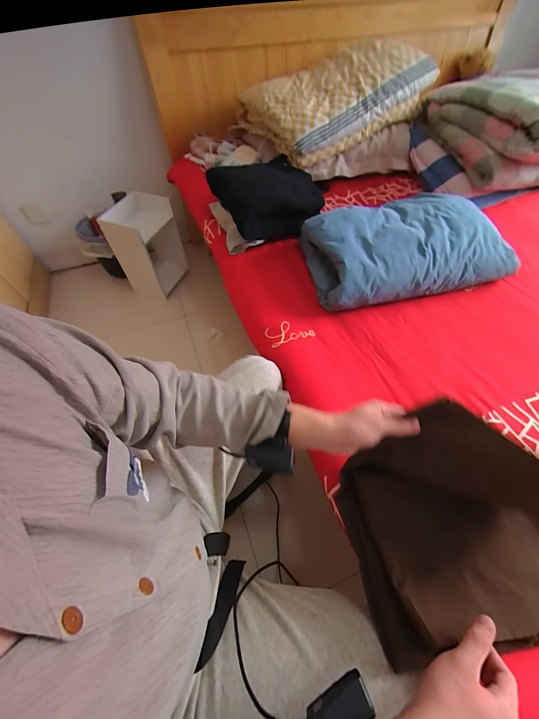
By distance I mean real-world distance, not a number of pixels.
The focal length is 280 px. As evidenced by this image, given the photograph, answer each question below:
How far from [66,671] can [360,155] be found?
5.492ft

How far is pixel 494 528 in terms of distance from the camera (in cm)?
42.7

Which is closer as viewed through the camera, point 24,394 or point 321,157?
point 24,394

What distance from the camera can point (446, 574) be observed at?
0.40 metres

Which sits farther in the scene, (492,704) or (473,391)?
(473,391)

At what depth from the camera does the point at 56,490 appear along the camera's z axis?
0.20m

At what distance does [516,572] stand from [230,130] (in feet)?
5.51

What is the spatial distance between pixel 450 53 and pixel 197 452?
2.70 meters

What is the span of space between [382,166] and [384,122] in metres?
0.17

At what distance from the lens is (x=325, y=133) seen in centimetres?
115.0

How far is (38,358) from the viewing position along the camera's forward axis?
220 millimetres

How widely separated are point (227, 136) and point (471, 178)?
107.3 centimetres

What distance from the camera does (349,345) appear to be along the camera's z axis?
2.299ft

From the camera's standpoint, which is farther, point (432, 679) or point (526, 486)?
point (526, 486)

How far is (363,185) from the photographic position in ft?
4.19

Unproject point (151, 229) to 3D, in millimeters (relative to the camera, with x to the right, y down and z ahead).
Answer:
(-551, -609, 1293)

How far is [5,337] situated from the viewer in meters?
0.20

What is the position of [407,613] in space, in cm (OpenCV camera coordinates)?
(18.4, 33.8, 36.9)

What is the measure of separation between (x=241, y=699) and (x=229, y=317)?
1.20m

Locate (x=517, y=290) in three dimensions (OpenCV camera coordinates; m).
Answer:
(0.738, -0.206, 0.823)

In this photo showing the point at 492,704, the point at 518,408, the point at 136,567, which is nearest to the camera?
the point at 136,567

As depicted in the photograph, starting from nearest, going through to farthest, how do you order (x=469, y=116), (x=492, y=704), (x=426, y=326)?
(x=492, y=704), (x=426, y=326), (x=469, y=116)

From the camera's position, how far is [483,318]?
2.505ft
